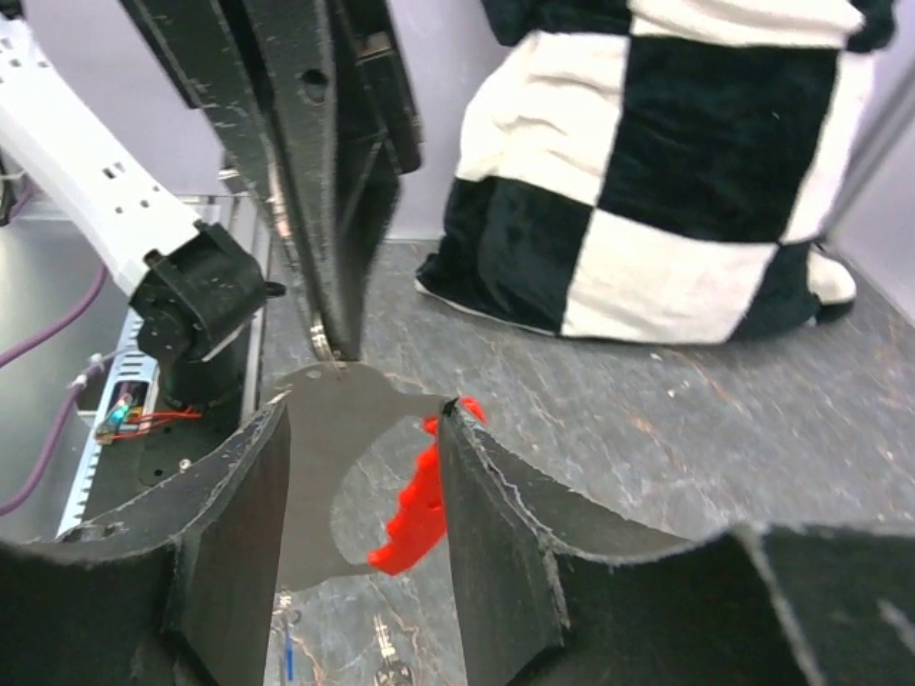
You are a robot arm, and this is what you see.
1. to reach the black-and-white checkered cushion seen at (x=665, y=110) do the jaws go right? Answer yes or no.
yes
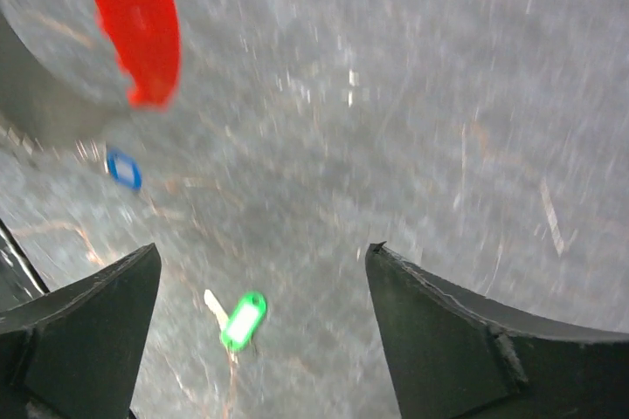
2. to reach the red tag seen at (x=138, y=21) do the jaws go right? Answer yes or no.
no
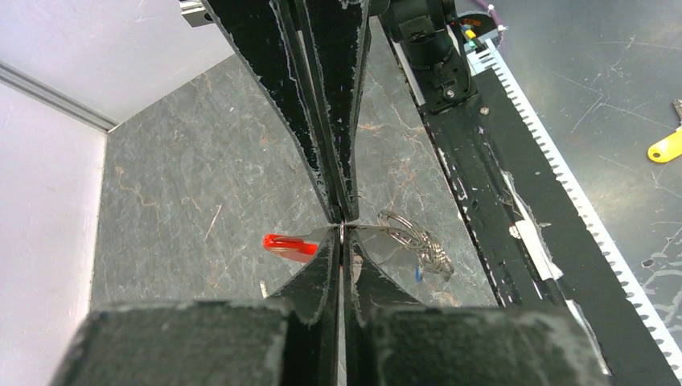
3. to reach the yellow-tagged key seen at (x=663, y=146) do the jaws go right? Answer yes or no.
yes
